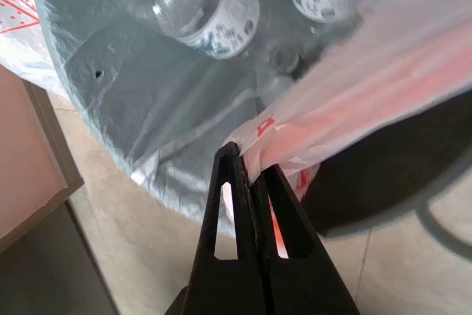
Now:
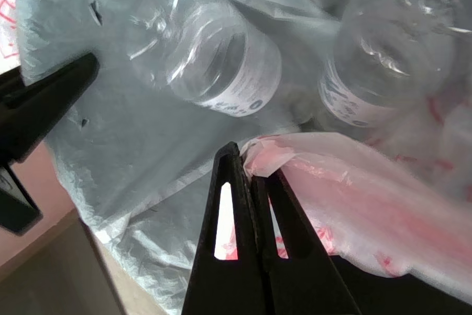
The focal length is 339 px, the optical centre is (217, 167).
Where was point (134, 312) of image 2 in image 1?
[121, 295]
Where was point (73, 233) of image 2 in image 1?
[58, 218]
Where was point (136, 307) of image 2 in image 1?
[123, 290]
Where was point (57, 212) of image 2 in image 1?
[47, 192]
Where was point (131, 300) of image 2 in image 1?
[118, 284]
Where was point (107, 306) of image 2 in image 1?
[93, 292]
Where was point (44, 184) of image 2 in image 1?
[31, 165]
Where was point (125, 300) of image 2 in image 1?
[111, 285]
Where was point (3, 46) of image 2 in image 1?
out of view
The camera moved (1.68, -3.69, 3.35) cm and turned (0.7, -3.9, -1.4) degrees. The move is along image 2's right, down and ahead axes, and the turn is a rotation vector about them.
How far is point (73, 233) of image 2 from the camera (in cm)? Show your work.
Match in image 1: (58, 218)
Lens distortion: small
With the camera's turn undone = (58, 218) rotated by (-0.7, 3.9, 1.4) degrees = (84, 217)
Disparity in y = 217 - 233 = -16 px
Pixels from centre = 217 - 167 = 50 px
Depth = (focal length × move down - pixels from centre × move ahead) / disparity = (339 × (-3.69) - 50 × 3.35) / (-16) = (-1250.91 - 167.5) / (-16) = -1418.41 / (-16) = 88.7 cm
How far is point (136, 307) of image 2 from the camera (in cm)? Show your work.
Match in image 1: (123, 290)
Lens distortion: small
With the camera's turn undone = (123, 290) rotated by (-0.7, 3.9, 1.4) degrees = (144, 291)
Disparity in y = 291 - 307 = -16 px
Pixels from centre = 291 - 167 = 124 px
Depth = (focal length × move down - pixels from centre × move ahead) / disparity = (339 × (-3.69) - 124 × 3.35) / (-16) = (-1250.91 - 415.4) / (-16) = -1666.31 / (-16) = 104.1 cm
